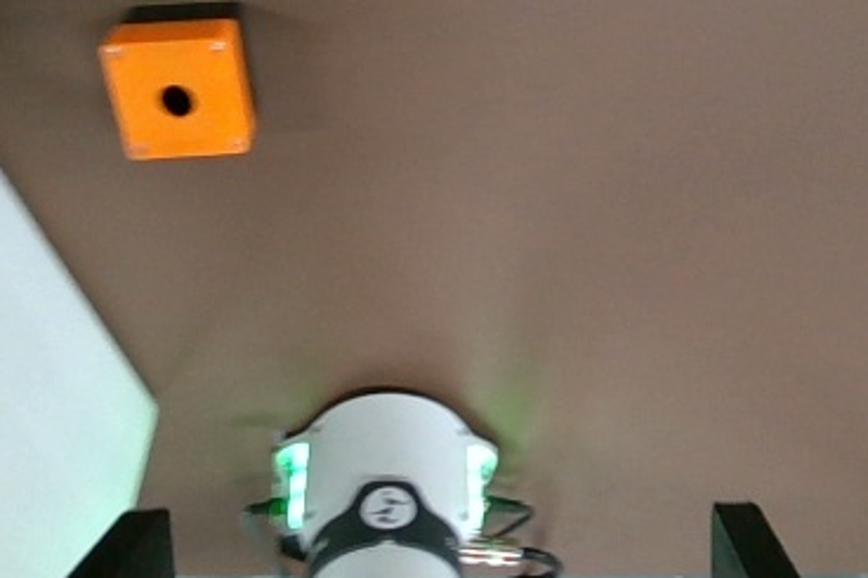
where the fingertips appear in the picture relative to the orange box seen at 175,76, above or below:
below
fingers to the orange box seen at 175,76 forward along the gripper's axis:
15.4 in
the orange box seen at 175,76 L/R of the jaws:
left
